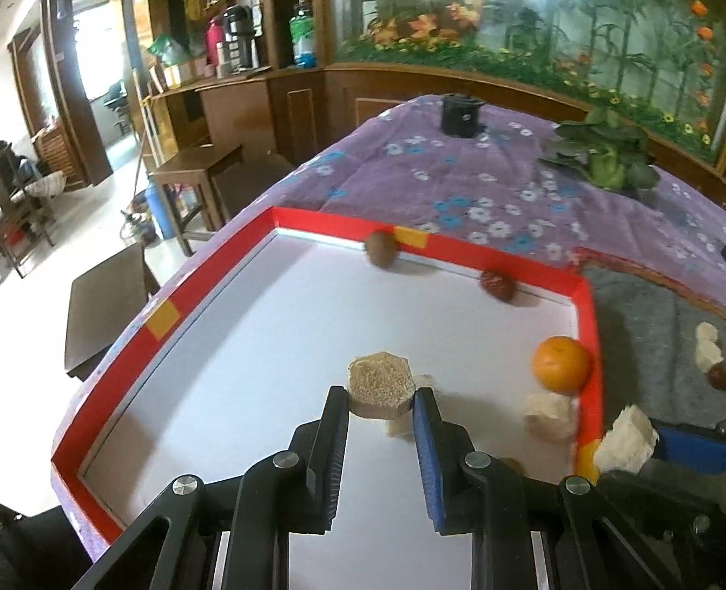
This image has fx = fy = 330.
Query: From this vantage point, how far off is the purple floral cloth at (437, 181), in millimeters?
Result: around 349 millimeters
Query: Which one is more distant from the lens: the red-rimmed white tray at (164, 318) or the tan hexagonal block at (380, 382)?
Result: the red-rimmed white tray
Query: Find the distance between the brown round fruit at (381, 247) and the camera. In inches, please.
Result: around 9.3 inches
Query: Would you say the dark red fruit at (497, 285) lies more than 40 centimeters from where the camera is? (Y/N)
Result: N
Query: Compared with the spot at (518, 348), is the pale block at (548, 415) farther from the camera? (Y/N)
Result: N
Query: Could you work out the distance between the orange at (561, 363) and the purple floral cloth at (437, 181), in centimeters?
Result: around 25.7 centimeters
